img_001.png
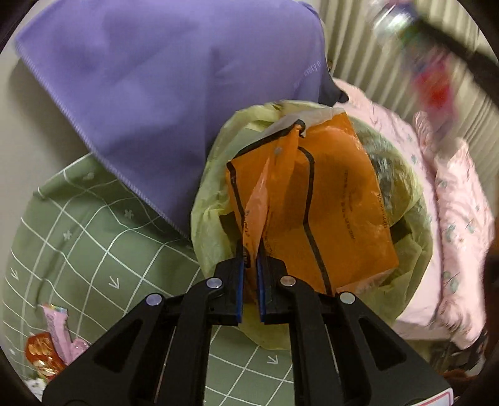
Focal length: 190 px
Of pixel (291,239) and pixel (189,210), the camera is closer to pixel (291,239).
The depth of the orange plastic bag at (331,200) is twelve centimetres.
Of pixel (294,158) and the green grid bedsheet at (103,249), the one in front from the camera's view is pixel (294,158).
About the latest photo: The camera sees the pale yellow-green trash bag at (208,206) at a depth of twelve centimetres.
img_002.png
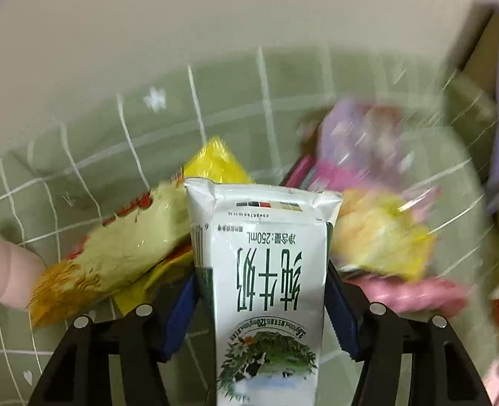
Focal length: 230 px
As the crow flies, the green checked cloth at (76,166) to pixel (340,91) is twenty centimetres.
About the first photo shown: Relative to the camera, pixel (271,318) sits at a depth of seven centimetres.
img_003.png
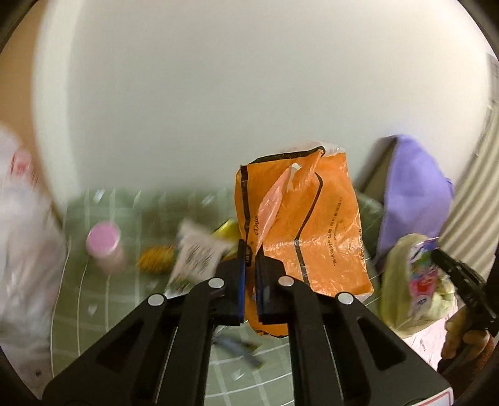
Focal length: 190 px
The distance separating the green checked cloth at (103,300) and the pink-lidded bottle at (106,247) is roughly eight centimetres.
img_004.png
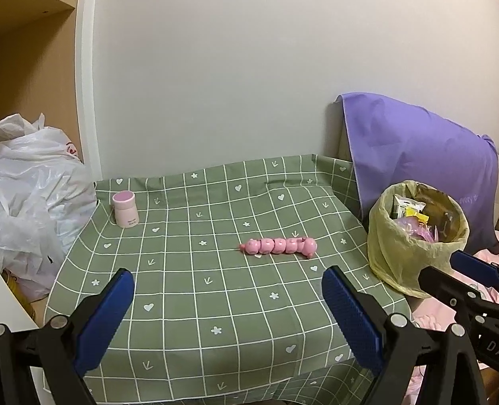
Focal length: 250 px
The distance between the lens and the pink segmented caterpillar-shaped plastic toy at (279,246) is forty-five centimetres.
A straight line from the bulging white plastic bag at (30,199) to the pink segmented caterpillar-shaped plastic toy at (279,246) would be forty-two centimetres long.
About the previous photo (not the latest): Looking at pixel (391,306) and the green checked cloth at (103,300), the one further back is pixel (391,306).
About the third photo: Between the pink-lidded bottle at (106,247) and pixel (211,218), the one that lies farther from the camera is pixel (211,218).
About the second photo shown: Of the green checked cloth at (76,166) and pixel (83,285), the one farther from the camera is the green checked cloth at (76,166).
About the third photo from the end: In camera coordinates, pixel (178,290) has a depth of nine centimetres.
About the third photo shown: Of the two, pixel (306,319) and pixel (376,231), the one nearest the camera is pixel (306,319).
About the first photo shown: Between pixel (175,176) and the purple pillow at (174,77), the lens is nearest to the purple pillow at (174,77).
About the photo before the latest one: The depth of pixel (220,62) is nineteen centimetres.
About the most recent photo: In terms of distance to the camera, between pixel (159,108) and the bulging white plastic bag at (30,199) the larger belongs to pixel (159,108).
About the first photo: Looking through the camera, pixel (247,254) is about ten centimetres away.
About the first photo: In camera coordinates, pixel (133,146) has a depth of fifteen centimetres.
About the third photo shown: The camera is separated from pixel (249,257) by ten centimetres.
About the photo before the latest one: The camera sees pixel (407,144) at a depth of thirty-two centimetres.
